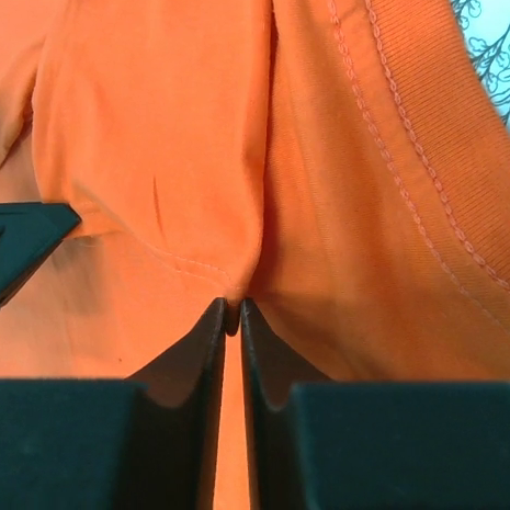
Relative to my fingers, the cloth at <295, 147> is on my right.
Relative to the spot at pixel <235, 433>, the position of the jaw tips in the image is higher.
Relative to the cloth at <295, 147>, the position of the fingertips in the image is lower.
